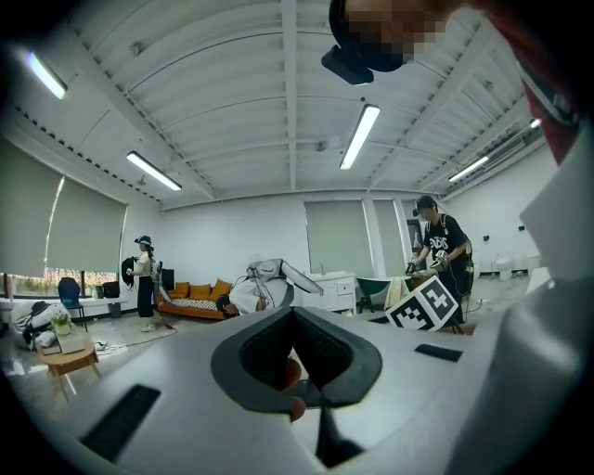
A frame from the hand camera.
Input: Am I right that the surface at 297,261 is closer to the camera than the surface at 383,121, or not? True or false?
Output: False
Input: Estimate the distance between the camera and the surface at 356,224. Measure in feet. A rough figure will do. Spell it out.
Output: Ten feet
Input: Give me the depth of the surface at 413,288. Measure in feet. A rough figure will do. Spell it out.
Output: Eight feet
